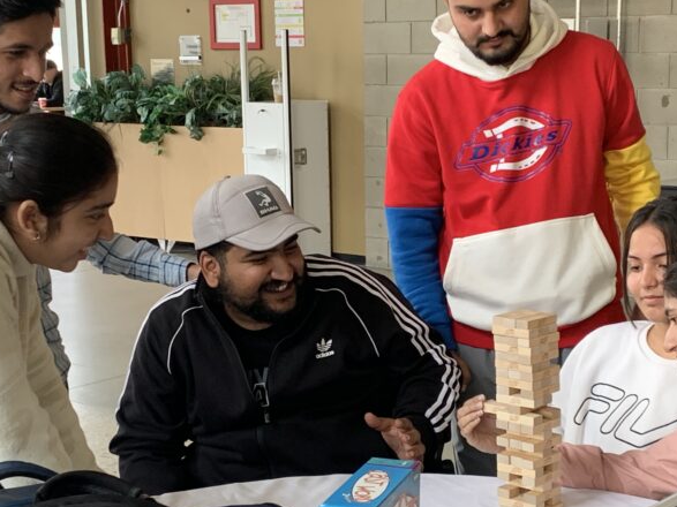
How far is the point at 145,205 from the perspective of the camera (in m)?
8.79

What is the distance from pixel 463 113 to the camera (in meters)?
2.59

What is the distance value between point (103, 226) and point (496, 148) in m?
0.99

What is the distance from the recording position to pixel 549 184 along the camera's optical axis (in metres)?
2.55

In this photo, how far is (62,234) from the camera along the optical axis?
183 centimetres

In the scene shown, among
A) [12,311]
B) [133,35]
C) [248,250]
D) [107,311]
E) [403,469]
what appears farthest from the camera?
[133,35]

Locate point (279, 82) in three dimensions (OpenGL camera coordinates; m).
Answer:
(-0.41, 1.19, -8.34)

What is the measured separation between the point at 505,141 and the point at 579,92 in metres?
0.19

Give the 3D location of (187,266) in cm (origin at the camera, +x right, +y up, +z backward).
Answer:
(-32, -3, -255)

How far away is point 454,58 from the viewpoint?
260cm

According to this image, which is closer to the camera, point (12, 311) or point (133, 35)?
point (12, 311)

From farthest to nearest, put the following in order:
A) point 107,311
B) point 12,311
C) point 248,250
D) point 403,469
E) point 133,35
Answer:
point 133,35, point 107,311, point 248,250, point 12,311, point 403,469

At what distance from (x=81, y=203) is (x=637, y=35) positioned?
5157 mm

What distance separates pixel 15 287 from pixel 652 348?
123 centimetres

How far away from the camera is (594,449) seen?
1.98 metres

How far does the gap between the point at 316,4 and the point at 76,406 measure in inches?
162

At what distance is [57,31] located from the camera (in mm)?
10144

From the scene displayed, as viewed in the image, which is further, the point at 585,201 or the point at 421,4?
the point at 421,4

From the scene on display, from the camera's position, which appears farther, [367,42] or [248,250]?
[367,42]

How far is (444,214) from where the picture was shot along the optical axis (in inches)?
106

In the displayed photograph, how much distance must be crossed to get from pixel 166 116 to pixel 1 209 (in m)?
6.81

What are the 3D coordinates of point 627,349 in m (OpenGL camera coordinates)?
(0.57, -0.19, -2.33)

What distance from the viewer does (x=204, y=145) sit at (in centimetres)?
832
